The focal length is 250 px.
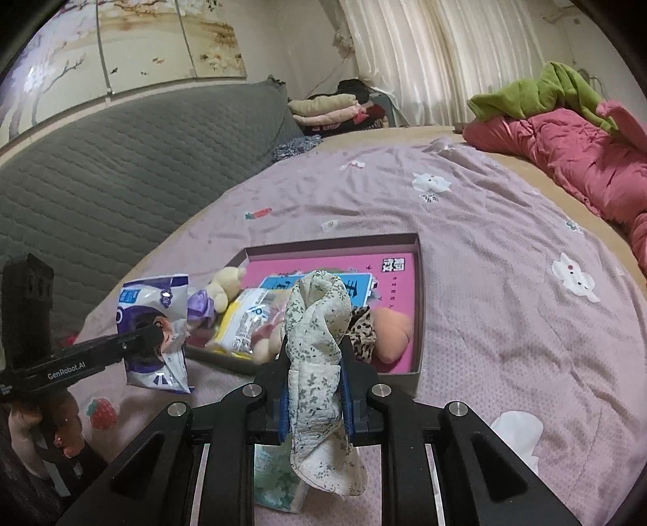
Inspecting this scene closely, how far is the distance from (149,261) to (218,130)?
0.74m

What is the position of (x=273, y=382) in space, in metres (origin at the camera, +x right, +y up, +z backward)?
(-0.016, -0.037, -0.081)

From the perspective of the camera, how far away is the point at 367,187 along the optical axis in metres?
0.57

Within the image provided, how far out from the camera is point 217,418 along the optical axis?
2.46 inches

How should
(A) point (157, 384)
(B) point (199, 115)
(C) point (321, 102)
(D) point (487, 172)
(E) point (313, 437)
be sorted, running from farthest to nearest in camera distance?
(C) point (321, 102) > (B) point (199, 115) > (D) point (487, 172) > (A) point (157, 384) > (E) point (313, 437)

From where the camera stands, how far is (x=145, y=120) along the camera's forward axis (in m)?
0.61

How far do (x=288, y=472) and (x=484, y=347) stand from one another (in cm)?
20.2

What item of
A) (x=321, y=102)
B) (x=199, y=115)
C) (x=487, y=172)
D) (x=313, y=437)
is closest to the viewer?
(x=313, y=437)

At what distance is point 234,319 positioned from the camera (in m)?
0.27

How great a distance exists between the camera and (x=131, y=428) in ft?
0.66

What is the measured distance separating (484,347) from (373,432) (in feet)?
0.64

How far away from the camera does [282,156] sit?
1298 mm

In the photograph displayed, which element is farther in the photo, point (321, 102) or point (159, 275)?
point (321, 102)

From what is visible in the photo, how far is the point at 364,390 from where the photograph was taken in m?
0.08

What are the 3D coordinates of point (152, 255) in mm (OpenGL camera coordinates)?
(-481, 62, -605)

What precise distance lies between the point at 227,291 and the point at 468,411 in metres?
0.29

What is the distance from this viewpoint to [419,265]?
11.80 inches

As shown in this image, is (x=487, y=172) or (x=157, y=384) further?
(x=487, y=172)

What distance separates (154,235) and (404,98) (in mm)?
2615

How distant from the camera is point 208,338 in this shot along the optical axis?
0.936 ft

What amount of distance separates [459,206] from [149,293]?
1.587ft

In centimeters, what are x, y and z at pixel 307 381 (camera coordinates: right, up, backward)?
(-0.4, -3.5, -7.9)
